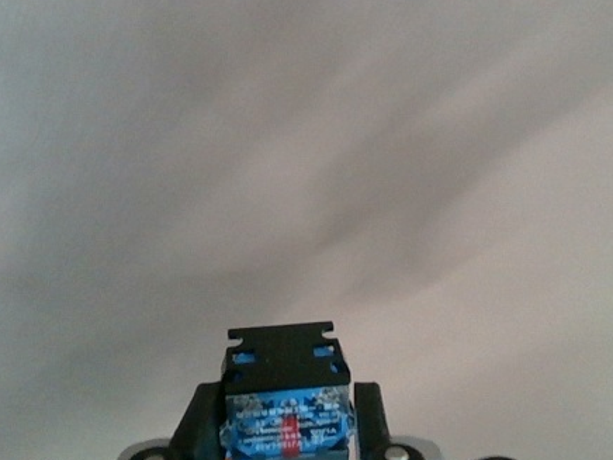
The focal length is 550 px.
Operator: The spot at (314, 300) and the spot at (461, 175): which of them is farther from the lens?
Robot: In this photo, of the spot at (314, 300) and the spot at (461, 175), the more distant one is the spot at (314, 300).
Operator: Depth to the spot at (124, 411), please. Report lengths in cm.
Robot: The estimated depth of the spot at (124, 411) from the camera is 27.5 centimeters.
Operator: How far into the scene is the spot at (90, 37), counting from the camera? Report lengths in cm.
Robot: The image puts the spot at (90, 37) at a depth of 15.8 centimeters.
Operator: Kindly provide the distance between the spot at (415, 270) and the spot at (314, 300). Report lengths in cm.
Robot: distance from the spot at (415, 270) to the spot at (314, 300) is roughly 4.6 centimeters
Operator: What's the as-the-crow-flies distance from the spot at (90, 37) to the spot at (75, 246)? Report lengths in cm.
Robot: Measured in 3D, the distance from the spot at (90, 37) to the spot at (75, 246) is 8.2 centimeters.
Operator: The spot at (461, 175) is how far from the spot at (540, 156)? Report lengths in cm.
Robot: The spot at (540, 156) and the spot at (461, 175) are 3.2 centimeters apart.
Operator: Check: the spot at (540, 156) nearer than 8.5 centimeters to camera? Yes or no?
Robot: No
